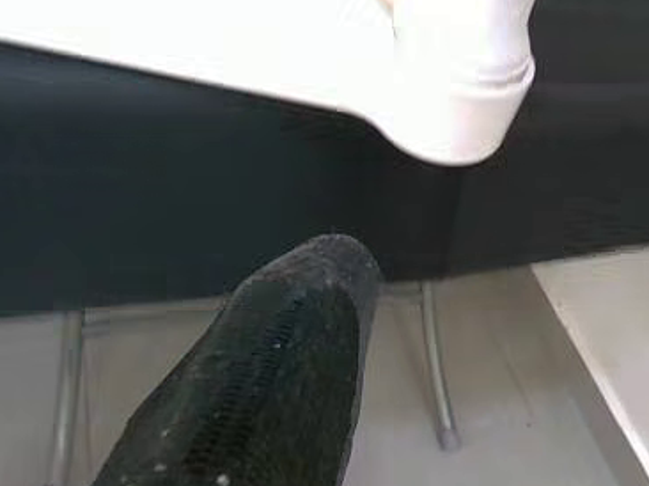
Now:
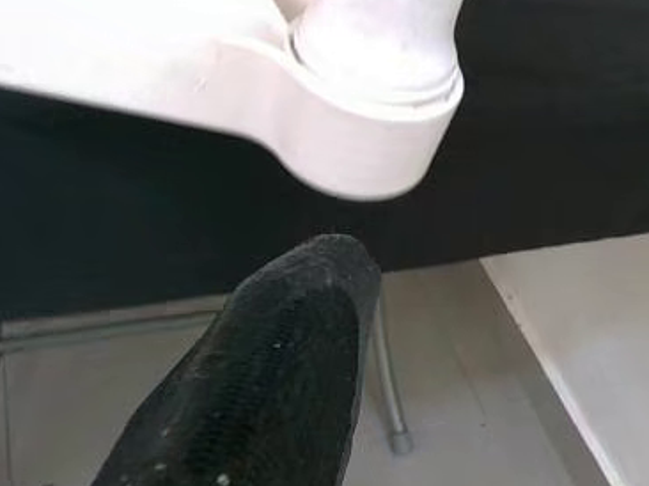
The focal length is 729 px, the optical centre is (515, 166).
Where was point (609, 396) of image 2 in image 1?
out of view
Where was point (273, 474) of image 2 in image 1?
on the gripper
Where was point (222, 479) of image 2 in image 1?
on the gripper
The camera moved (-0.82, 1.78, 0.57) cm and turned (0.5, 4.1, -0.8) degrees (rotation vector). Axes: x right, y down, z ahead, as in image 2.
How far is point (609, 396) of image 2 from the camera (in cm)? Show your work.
Match in image 1: out of view, so can't triangulate
Estimated depth ~ 90.6 cm
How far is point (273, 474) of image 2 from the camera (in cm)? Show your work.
Match in image 1: it moves with the camera, so can't triangulate
Estimated depth ~ 6.3 cm
